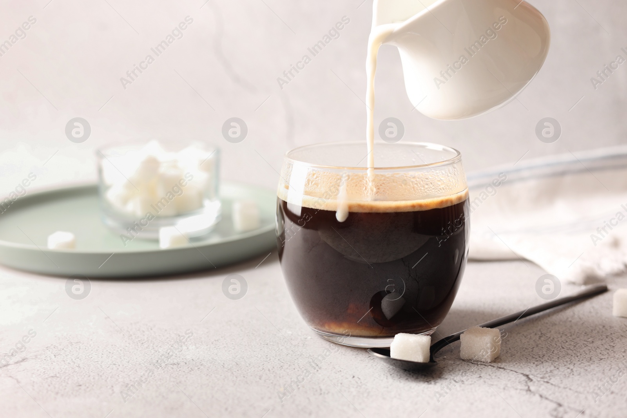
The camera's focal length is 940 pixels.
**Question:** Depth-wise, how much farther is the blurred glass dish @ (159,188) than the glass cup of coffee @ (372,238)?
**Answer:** Approximately 16.3cm.

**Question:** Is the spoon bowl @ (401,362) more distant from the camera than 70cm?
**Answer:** No.

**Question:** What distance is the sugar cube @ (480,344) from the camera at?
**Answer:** Approximately 41.0cm.

